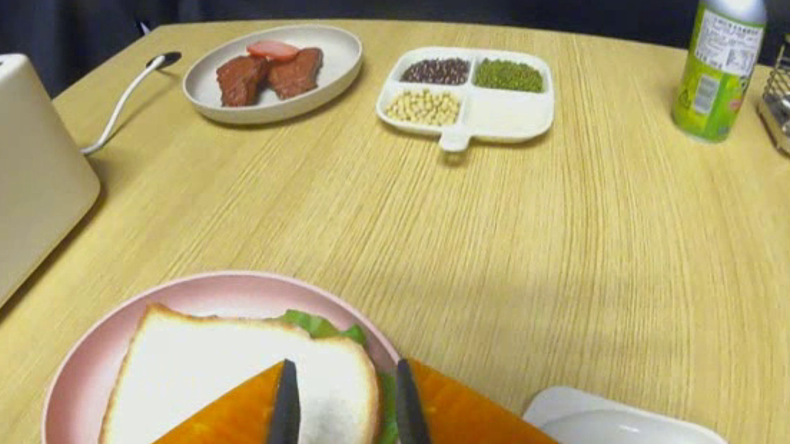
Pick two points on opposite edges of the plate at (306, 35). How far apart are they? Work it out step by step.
True size ≈ 20.0 cm
Edges: (187, 96), (361, 53)
Size in the image = sqrt((361 - 187)^2 + (96 - 53)^2) = 179 px
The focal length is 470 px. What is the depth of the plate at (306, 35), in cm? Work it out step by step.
Depth = focal length * true size / size in the image = 470 * 20.0 / 179 = 52.5 cm
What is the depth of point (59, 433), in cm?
18.1
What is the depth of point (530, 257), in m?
0.279
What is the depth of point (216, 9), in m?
0.853
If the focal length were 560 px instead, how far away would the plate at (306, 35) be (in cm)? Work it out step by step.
Depth = focal length * true size / size in the image = 560 * 20.0 / 179 = 62.6 cm
